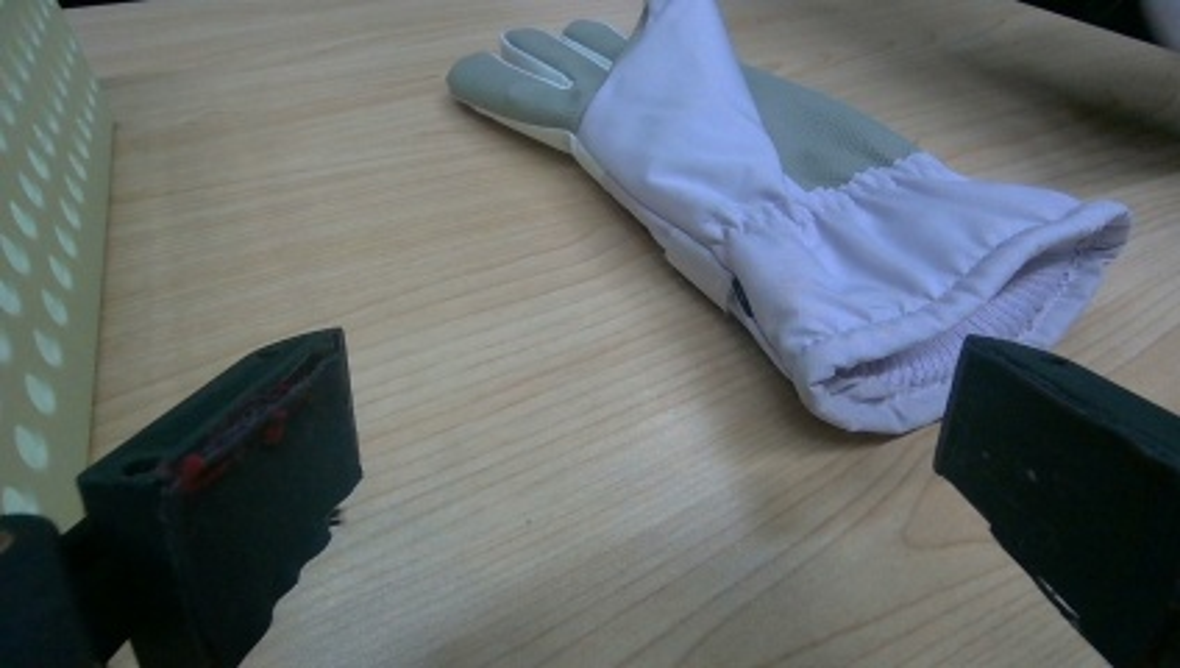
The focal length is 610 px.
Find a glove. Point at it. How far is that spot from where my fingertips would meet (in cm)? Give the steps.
Where the fingertips would meet: at (641, 374), depth ≈ 11.4 cm
Glove: at (869, 257), depth ≈ 16.0 cm
Ahead = object depth − fingertip depth = 16.0 − 11.4 = 4.6 cm
Right of the fingertips ≈ 6.5 cm
Down from the fingertips ≈ -2.8 cm
Straight-line distance = √(ahead² + right² + down²) = √(4.6² + 6.5² + (-2.8)²) = 8.4 cm
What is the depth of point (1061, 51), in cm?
33.7
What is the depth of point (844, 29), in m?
0.359
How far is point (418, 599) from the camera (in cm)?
12.0
